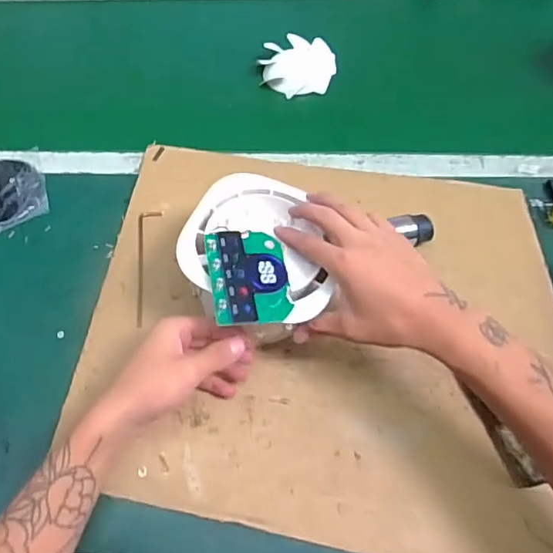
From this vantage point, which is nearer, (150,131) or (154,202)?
(154,202)

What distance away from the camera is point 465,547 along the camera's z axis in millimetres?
488

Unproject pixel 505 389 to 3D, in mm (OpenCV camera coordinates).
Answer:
(144, 67, 407)

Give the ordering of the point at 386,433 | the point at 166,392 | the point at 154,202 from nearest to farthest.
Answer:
the point at 166,392
the point at 386,433
the point at 154,202

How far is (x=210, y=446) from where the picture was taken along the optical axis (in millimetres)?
482

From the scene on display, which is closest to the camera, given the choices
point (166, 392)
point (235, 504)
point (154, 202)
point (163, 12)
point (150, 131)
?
point (166, 392)

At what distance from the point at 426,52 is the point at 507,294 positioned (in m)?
0.770

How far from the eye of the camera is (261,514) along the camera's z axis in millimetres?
470

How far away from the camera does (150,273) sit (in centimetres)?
55.3

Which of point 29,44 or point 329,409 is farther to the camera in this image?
point 29,44

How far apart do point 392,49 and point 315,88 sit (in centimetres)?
57.0

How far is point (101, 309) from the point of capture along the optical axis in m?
0.527

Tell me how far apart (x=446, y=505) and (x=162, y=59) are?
0.804 meters

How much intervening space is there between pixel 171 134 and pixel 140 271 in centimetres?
53.3

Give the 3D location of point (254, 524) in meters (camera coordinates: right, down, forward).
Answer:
(-0.025, 0.190, 0.467)

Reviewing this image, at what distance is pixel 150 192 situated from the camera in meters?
0.604

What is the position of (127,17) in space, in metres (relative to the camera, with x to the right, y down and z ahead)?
(-0.274, -0.483, 0.858)

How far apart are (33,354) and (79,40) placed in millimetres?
670

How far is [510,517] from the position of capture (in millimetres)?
503

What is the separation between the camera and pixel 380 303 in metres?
0.430

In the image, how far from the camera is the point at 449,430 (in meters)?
0.527

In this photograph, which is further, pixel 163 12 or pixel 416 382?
pixel 163 12

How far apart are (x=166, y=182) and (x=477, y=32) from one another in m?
0.817
